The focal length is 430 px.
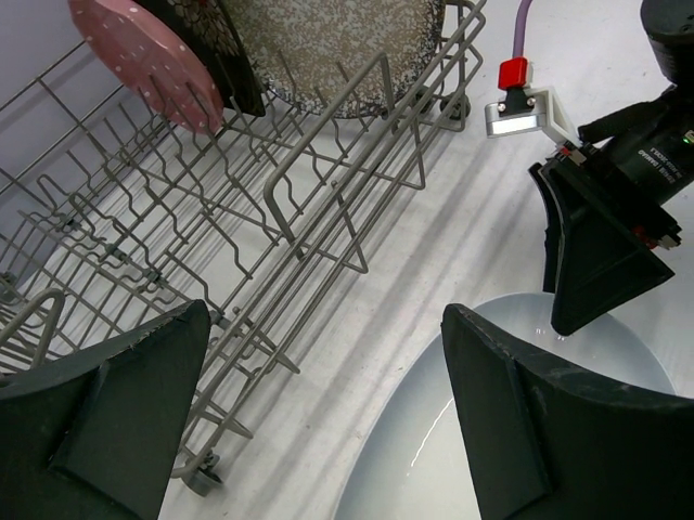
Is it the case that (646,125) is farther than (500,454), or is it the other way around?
(646,125)

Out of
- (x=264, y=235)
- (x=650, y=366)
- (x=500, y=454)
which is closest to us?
(x=500, y=454)

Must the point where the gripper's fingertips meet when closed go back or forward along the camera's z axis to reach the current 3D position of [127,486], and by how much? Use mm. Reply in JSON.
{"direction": "back", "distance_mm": 55}

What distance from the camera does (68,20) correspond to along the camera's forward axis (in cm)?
51.3

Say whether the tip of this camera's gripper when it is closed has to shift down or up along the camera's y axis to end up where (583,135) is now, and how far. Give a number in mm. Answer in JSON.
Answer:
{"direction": "up", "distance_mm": 97}

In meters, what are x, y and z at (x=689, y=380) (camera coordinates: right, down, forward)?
(0.259, 0.086, 0.311)

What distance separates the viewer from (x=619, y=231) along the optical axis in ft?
0.842

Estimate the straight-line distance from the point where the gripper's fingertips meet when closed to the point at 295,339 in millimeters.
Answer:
275

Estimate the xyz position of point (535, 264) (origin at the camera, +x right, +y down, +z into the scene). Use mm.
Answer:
(181, 1, 392)

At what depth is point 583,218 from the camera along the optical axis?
266 millimetres

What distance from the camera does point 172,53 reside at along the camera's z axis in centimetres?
41.7

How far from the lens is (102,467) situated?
85 millimetres

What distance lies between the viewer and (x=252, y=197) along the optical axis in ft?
1.687

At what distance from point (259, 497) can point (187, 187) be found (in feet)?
1.246

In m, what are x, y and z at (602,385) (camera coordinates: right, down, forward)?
(0.048, 0.022, 0.076)

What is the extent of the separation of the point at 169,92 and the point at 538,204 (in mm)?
458

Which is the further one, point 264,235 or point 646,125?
point 264,235

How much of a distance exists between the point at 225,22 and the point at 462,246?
13.70 inches

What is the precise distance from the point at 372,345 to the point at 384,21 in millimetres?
321

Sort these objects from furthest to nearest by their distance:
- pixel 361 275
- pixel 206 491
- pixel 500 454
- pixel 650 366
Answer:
pixel 361 275 → pixel 206 491 → pixel 650 366 → pixel 500 454

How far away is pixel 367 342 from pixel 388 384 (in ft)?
0.144

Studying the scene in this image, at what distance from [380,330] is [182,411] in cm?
28.5

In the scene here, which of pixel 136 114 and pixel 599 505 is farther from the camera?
pixel 136 114

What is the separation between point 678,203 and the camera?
386 millimetres

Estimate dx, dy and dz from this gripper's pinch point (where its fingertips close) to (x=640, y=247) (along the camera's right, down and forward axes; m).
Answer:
(0.187, -0.027, 0.104)

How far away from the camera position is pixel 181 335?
12.5 cm

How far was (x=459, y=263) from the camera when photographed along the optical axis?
0.413 meters
